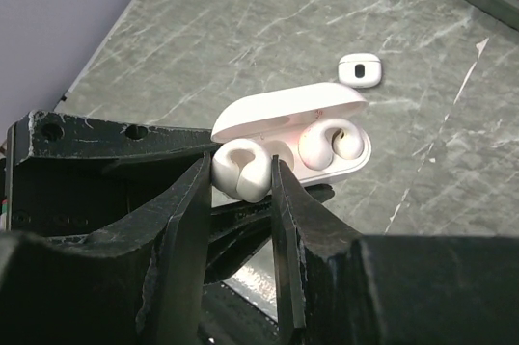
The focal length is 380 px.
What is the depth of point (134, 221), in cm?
8.6
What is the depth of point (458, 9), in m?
0.495
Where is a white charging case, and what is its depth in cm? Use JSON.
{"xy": [271, 119], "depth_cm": 14.7}
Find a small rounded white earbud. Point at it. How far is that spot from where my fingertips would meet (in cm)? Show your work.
Where the fingertips would meet: pixel (240, 168), depth ≈ 14.9 cm
Small rounded white earbud: pixel (241, 162), depth ≈ 15.1 cm
Forward = object depth − fingertip depth = 15.1 − 14.9 = 0.2 cm
Right of the fingertips ≈ 0.0 cm
Down from the fingertips ≈ -0.2 cm
Total distance = √(forward² + right² + down²) = √(0.2² + 0.0² + (-0.2)²) = 0.3 cm
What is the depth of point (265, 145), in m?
0.158
